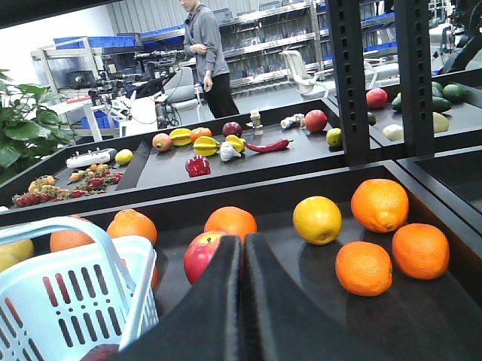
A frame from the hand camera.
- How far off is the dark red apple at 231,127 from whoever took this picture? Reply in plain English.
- Around 145.6cm.
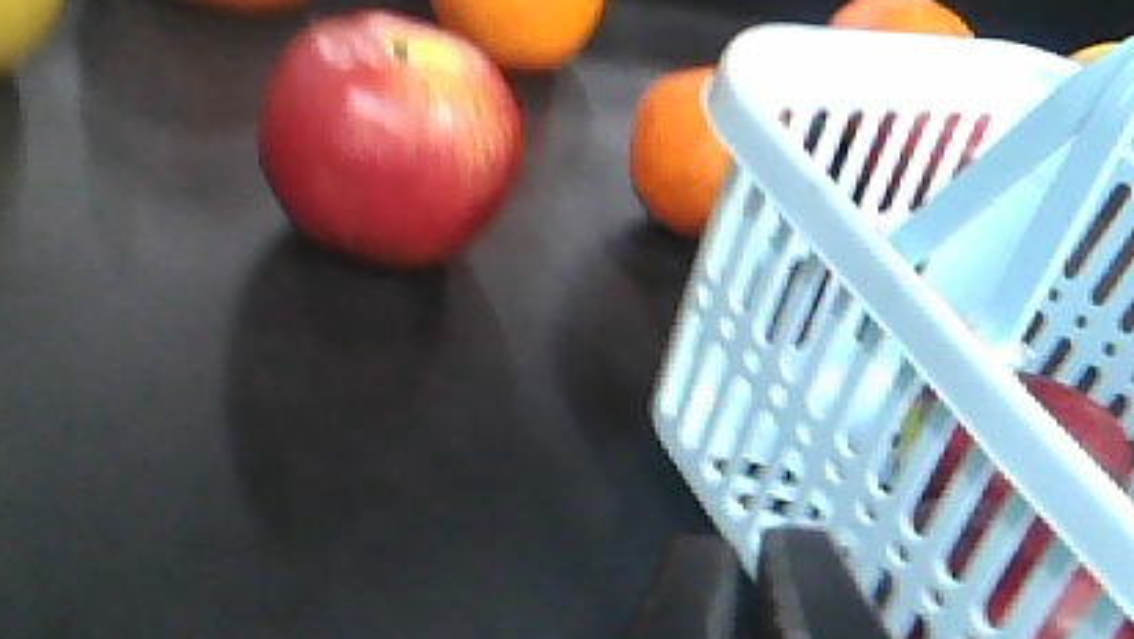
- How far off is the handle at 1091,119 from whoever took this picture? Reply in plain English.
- Around 31.8cm.
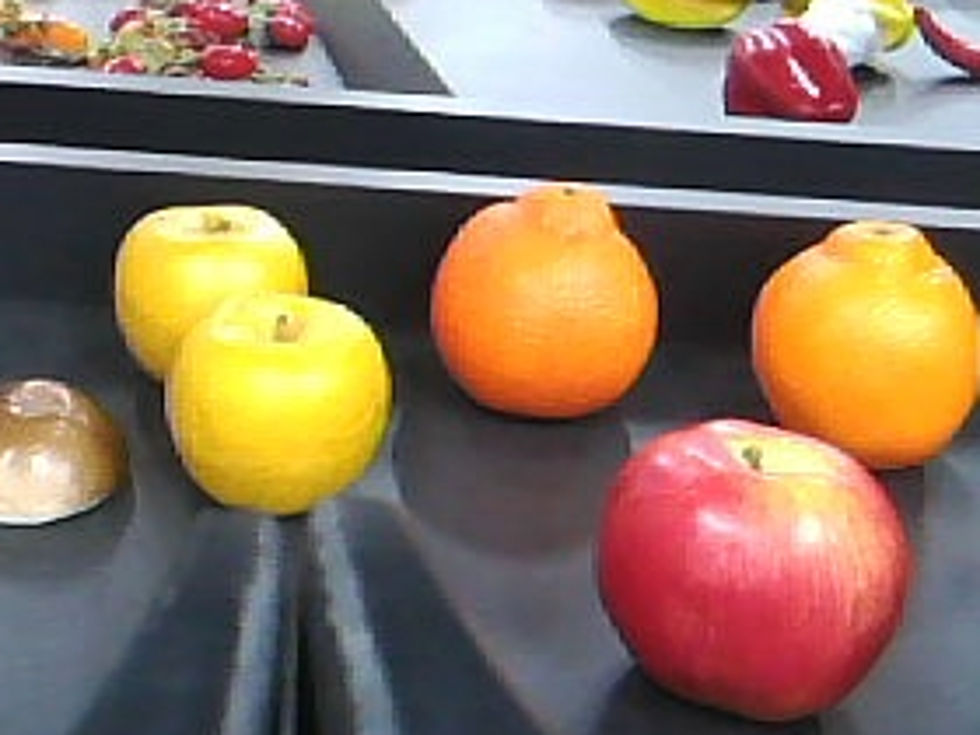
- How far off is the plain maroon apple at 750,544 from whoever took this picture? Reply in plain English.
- Around 53.1cm.
